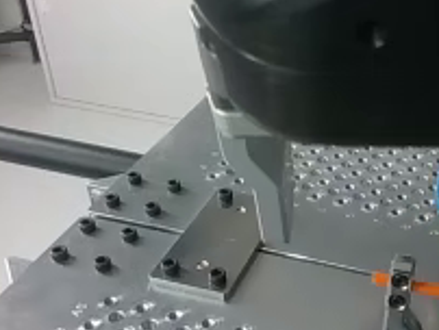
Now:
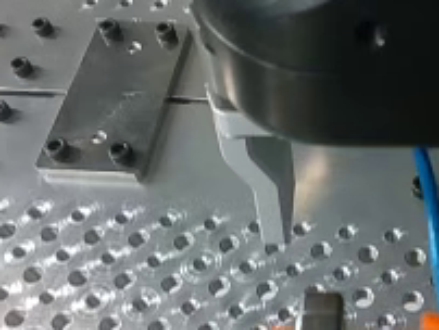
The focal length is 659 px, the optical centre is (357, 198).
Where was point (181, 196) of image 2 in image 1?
[254, 316]
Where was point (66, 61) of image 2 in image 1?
[186, 211]
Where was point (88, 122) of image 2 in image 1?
[195, 252]
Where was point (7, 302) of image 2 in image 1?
out of view
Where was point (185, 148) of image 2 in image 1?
[264, 284]
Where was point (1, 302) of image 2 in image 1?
out of view
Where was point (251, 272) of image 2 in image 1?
out of view
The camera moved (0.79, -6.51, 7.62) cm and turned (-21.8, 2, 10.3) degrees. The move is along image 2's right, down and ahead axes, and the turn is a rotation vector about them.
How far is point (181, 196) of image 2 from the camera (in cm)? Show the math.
In image 1: (254, 316)
Lens distortion: small
With the camera's turn undone = (254, 316) rotated by (21.8, -2, -10.3) degrees = (230, 82)
Parallax in y = 82 - 196 = -114 px
Pixels from centre = 82 - 198 = -116 px
Depth = (focal length * move down - pixels from centre * move ahead) / parallax = (659 * (-6.51) - (-116) * 7.62) / (-114) = (-4290.09 - (-883.92)) / (-114) = -3406.17 / (-114) = 29.9 cm
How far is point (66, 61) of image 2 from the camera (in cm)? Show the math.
In image 1: (186, 211)
Lens distortion: small
With the camera's turn undone = (186, 211) rotated by (21.8, -2, -10.3) degrees = (132, -14)
Parallax in y = -14 - 61 = -75 px
Pixels from centre = -14 - 198 = -212 px
Depth = (focal length * move down - pixels from centre * move ahead) / parallax = (659 * (-6.51) - (-212) * 7.62) / (-75) = (-4290.09 - (-1615.44)) / (-75) = -2674.65 / (-75) = 35.7 cm
